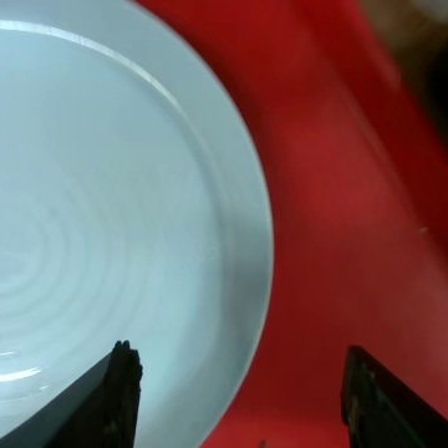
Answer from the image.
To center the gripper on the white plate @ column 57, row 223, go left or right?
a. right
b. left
b. left
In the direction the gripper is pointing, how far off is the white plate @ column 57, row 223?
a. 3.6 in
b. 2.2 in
b. 2.2 in
